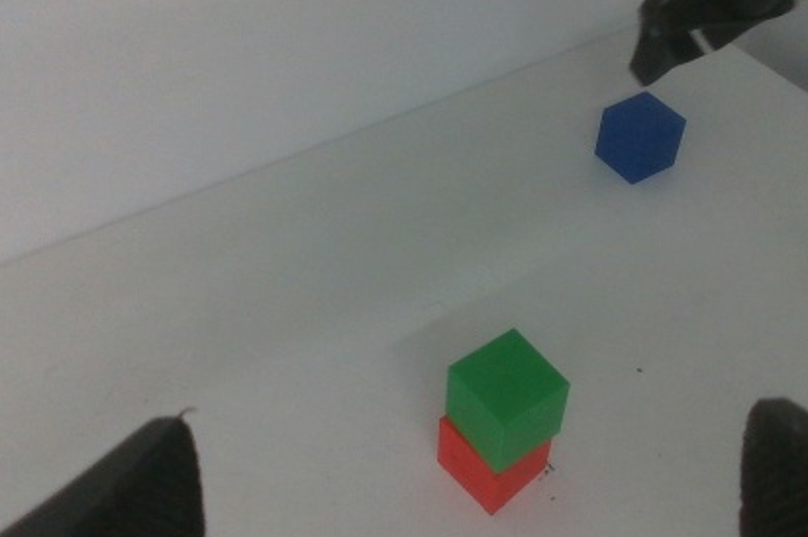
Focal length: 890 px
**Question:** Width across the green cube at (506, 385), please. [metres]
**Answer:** ~0.065 m.

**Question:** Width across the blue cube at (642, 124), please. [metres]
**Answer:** ~0.073 m.

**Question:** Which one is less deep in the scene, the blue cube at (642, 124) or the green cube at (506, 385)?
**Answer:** The green cube.

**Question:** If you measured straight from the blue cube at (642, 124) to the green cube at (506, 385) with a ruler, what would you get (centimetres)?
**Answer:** ~33.0 cm.

